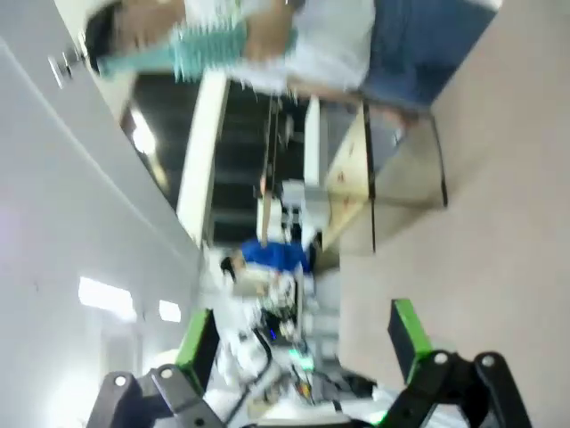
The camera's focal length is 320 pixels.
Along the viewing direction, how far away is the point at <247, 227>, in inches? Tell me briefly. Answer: The point at <247, 227> sits 256.0in from the camera.
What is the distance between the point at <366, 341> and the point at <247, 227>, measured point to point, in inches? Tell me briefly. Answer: The vector from the point at <366, 341> to the point at <247, 227> has a length of 223.6in.
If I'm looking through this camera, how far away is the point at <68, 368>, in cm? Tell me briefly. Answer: The z-distance from the camera to the point at <68, 368> is 186.9cm.
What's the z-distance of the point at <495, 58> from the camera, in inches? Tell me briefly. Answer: The point at <495, 58> lies at roughly 15.1in from the camera.
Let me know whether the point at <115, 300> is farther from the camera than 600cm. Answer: no
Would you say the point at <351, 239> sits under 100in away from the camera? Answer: yes
